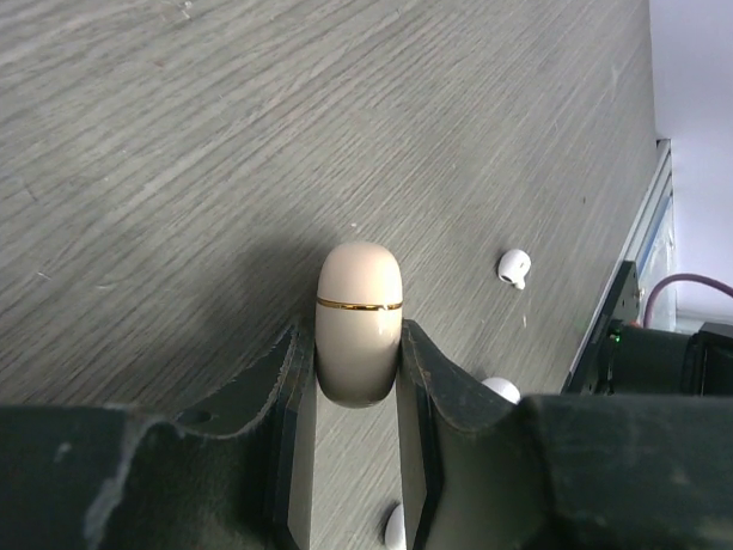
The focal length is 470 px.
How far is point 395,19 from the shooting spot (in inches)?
6.86

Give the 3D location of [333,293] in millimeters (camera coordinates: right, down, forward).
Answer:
(-8, 5, 115)

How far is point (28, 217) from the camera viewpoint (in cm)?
9.6

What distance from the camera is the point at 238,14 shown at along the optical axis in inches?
4.99

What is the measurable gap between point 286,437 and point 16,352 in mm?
60

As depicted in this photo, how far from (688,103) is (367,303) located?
22.64 inches

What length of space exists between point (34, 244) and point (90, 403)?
3.8cm

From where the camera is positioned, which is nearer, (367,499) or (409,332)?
(409,332)

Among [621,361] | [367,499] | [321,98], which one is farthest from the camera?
[621,361]

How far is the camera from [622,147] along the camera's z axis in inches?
16.27

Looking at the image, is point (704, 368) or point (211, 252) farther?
point (704, 368)

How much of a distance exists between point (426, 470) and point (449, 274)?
5.75 inches

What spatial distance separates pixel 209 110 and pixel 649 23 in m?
0.495

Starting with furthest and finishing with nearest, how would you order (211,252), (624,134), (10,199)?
(624,134) > (211,252) > (10,199)

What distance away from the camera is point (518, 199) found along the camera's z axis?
0.871ft

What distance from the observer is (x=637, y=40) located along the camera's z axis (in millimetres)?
421

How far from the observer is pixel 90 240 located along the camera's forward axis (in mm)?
105

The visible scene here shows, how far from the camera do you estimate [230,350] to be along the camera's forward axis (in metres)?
0.135

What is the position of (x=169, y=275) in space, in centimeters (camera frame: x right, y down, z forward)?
(-5.0, 0.0, 11.9)

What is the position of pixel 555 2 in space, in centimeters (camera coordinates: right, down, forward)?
(11.4, -16.4, 28.0)

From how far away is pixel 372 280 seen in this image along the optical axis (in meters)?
0.114

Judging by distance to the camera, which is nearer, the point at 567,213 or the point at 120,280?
the point at 120,280
